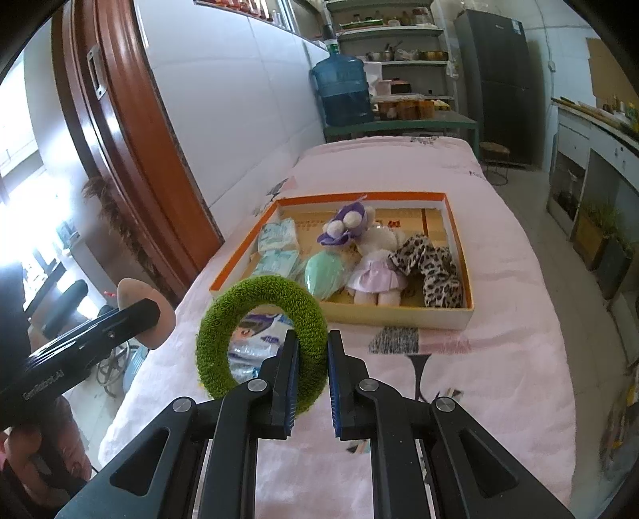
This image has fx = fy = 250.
Let me check the distance from the spot at (326,92) to the spot at (493,334). [meters] Just the number.
=> 1.293
camera to the spot at (326,92) distance pls
[meters] Just the number.
=> 1.015
Relative to the camera, is the spot at (214,396) nearer than the spot at (252,102)?
=> Yes.
The spot at (421,267) is how far from the camera (meters)? Just the number.
=> 0.224
am i right that the spot at (493,334) is further from camera than the spot at (434,181)
=> No.
Work out how far the spot at (157,424) is from the camera's viewpoint. [meters] Just the number.
=> 0.053
The spot at (252,102) is how far from the spot at (434,181) (meters)? Just the number.
=> 0.500
